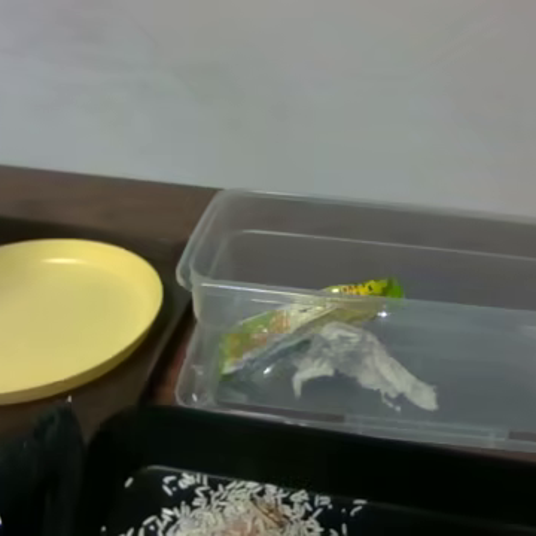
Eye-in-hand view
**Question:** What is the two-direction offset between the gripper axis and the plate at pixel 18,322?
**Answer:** The gripper should go 0.217 meters left and 0.114 meters down.

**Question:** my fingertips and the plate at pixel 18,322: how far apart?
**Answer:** Distance is 0.338 meters.

